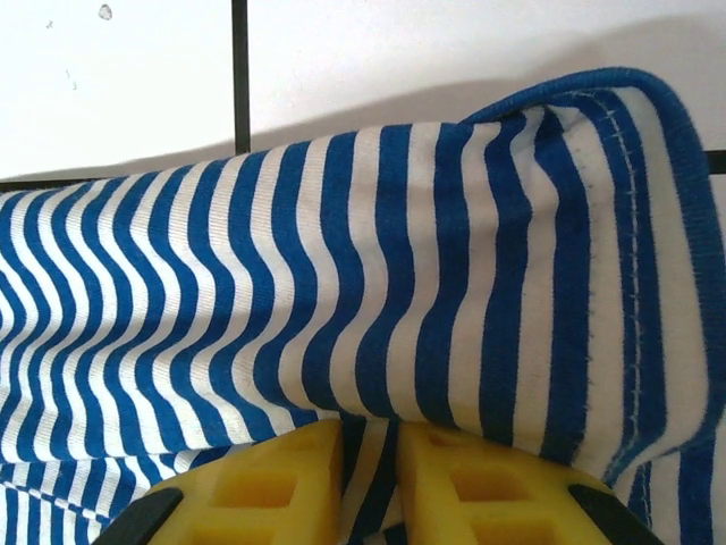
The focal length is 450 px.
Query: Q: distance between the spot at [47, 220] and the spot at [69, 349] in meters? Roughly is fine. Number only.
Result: 0.03
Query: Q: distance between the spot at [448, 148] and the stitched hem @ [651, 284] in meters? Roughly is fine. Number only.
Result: 0.04
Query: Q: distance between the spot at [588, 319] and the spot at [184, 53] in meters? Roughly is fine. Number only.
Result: 0.10
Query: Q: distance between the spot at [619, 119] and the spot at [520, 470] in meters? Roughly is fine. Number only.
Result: 0.06
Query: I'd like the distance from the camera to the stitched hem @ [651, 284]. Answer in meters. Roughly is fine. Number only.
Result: 0.07
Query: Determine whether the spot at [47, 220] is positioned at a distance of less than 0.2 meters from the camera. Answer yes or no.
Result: Yes
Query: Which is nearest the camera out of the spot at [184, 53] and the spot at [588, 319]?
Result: spot at [588, 319]
